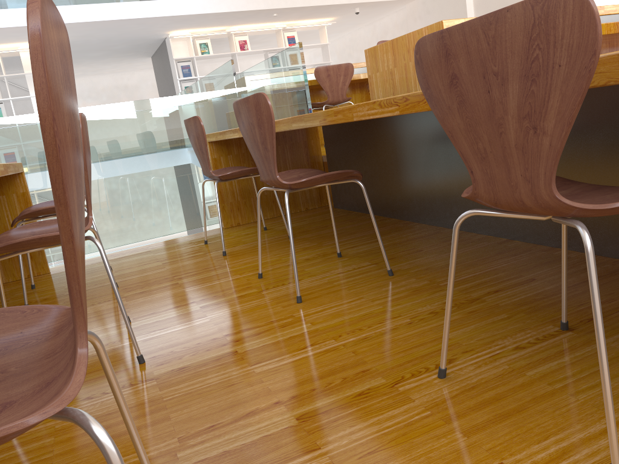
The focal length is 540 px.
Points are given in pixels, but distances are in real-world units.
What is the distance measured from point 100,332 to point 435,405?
121cm

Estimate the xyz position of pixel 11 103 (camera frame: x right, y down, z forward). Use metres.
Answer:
(-4.42, -1.91, 7.95)

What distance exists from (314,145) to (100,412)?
104 inches

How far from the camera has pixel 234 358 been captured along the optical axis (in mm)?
1419

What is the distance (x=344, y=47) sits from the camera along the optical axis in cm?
1196

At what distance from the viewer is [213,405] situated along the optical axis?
1189 mm

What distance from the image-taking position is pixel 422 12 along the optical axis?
357 inches

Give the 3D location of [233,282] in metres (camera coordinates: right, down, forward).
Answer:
(-0.30, 0.20, 2.16)

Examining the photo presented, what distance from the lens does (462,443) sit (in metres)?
0.92

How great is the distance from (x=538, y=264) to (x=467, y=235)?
1.74 ft

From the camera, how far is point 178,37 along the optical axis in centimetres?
868

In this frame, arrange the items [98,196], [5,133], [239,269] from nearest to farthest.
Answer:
[239,269] < [5,133] < [98,196]

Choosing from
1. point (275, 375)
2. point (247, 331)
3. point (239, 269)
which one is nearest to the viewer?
point (275, 375)

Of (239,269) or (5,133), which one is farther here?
(5,133)

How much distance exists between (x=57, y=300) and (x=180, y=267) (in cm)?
55

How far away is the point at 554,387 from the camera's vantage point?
41.1 inches

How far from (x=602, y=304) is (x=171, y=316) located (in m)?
1.32

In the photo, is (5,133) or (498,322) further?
(5,133)

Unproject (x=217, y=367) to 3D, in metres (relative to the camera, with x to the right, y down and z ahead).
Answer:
(-0.24, 0.35, 1.38)

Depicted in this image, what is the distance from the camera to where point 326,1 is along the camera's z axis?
8422 mm

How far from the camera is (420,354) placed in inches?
50.0

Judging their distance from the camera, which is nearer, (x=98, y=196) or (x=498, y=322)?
(x=498, y=322)

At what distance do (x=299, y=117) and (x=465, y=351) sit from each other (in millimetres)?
1067
